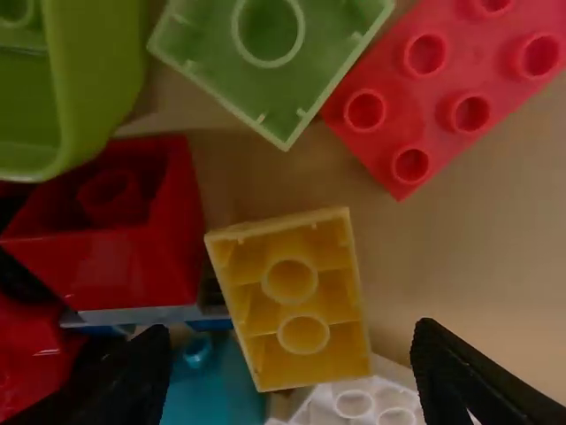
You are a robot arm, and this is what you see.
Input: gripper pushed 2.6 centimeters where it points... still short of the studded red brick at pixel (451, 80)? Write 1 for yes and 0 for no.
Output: 0
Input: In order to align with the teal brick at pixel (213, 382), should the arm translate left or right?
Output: left
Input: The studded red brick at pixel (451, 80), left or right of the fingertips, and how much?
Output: 3.5 centimeters to the right
